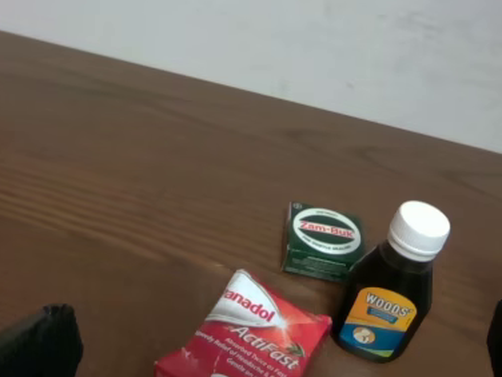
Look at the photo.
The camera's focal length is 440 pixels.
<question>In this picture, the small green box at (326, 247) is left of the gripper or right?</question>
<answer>right</answer>
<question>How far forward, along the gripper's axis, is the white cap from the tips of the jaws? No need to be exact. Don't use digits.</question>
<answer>twelve centimetres</answer>
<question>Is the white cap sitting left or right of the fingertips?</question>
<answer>right</answer>
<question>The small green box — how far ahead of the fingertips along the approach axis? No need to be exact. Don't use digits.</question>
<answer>twenty centimetres</answer>
